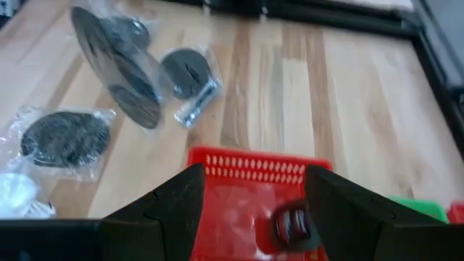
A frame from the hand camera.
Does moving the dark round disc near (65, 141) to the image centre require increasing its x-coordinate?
Yes.
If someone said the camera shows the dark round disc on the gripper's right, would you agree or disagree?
Disagree.
